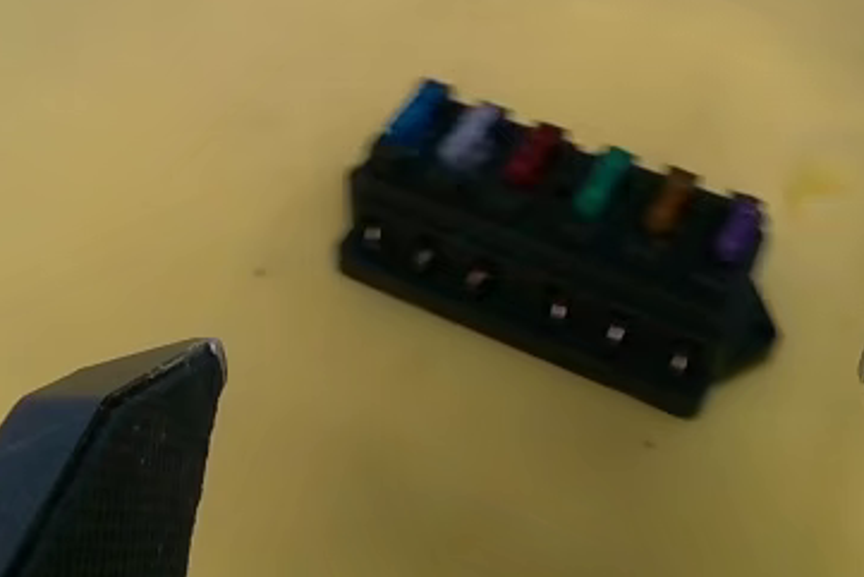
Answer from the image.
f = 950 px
(1) Compared with the black fuse box at (592, 262), is the red fuse at (530, 161) down or up in the picture?
Solution: up
(2) Would the black fuse box at (592, 262) be too wide to fit between fingers spread 1 inch apart? Yes or no?
Solution: Yes.
(3) Judging by the image, which way, down or up, should the black fuse box at (592, 262) go to reach the teal fuse at (613, 161)?
Solution: up
